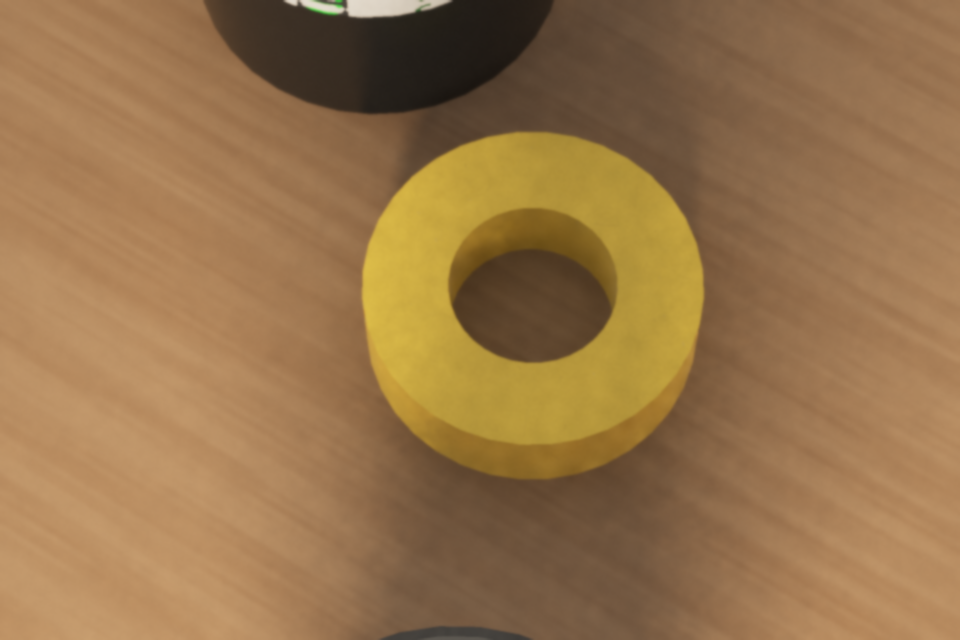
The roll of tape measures 63 mm across.
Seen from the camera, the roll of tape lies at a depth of 510 mm.
